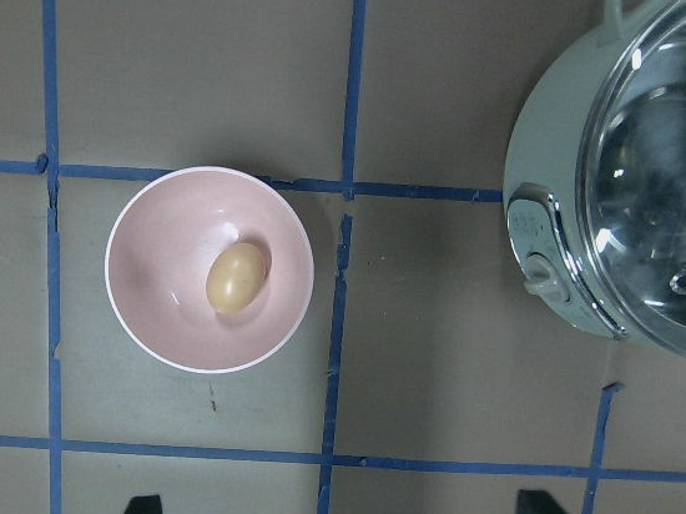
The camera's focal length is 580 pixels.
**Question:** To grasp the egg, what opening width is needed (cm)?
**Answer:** Approx. 5.9 centimetres.

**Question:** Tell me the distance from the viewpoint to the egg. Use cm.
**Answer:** Approx. 45.2 centimetres.

